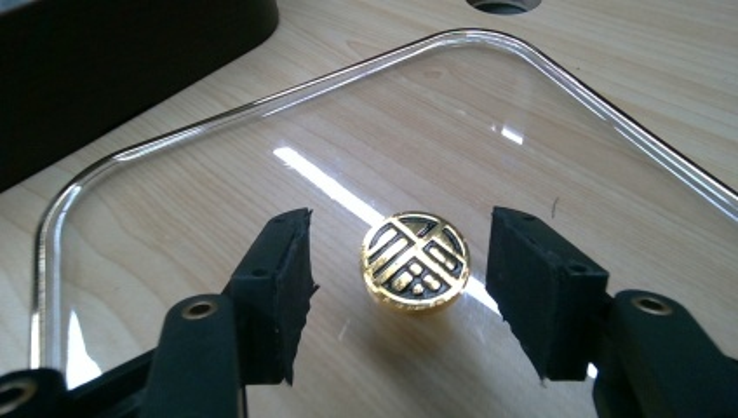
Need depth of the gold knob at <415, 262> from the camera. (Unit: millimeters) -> That's 112mm.
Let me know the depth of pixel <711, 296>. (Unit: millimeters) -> It's about 128mm away.
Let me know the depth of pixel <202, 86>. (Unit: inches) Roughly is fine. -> Around 9in.
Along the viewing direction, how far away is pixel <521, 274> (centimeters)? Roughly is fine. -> That's 8cm.
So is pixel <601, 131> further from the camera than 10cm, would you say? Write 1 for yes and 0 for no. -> 1
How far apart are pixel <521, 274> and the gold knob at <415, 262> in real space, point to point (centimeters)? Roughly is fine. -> roughly 3cm
